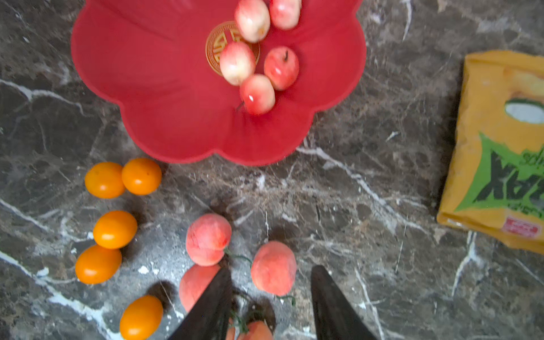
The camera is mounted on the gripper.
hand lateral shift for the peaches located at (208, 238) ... Left by 5 centimeters.
